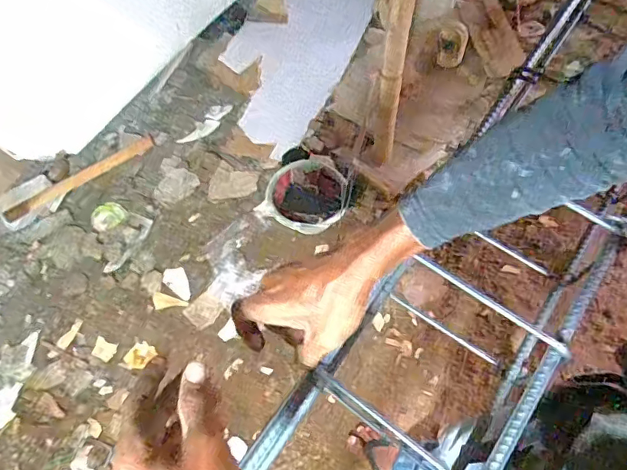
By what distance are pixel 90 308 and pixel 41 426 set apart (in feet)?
1.23

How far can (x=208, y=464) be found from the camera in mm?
305

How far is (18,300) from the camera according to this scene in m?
1.62

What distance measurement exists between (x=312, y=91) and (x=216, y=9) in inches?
28.01

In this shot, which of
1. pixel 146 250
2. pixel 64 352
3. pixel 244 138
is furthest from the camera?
pixel 244 138

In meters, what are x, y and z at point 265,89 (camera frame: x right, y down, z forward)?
(-0.199, -0.607, 1.984)

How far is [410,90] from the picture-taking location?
1.76 meters

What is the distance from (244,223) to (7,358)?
34.43 inches

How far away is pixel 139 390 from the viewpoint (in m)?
1.44

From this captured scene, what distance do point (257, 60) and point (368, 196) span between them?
0.85 meters

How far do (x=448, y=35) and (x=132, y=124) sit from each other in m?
1.32

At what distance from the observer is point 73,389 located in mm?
1469

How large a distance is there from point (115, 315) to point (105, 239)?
11.77 inches

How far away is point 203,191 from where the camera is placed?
5.767 feet

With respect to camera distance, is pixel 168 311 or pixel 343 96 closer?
pixel 168 311

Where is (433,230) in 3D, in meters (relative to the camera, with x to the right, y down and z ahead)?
(0.100, -0.004, 0.397)

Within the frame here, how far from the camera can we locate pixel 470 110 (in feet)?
5.87

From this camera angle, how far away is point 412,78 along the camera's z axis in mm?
1768

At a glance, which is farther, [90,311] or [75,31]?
[75,31]

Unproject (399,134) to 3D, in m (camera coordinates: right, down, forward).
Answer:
(0.315, -0.369, 1.745)

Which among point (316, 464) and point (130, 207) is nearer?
point (316, 464)

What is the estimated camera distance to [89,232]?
5.716ft

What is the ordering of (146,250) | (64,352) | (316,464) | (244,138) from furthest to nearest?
(244,138) → (146,250) → (64,352) → (316,464)
